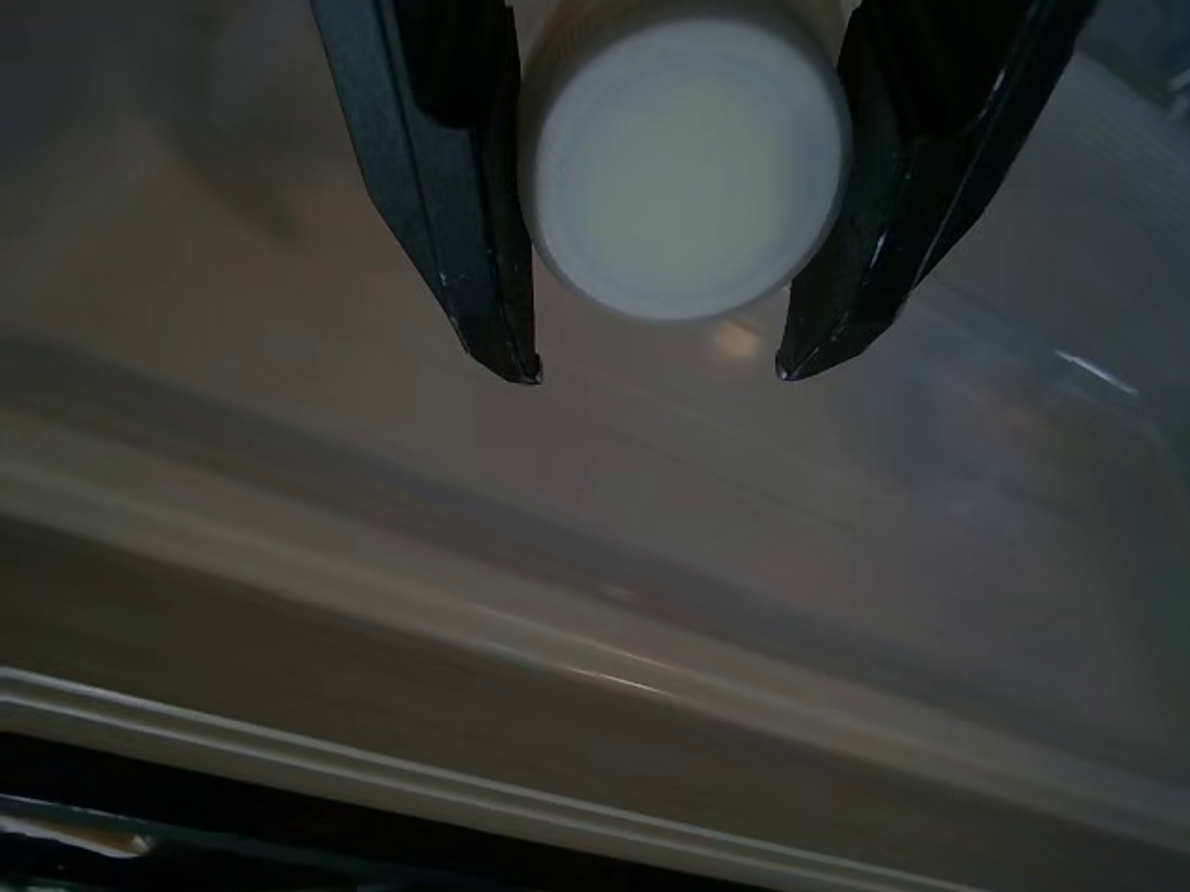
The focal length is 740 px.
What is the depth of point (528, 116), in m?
0.074
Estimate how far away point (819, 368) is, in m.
0.095
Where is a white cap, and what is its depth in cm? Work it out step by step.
Location: (687, 157)
Opposite edges: (521, 161), (848, 161)
Apparent size = 848 - 521 = 327 px
Actual size ~ 3.3 cm
Distance = focal length * actual size / apparent size = 740 * 3.3 / 327 = 7.5 cm
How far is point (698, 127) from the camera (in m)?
0.072
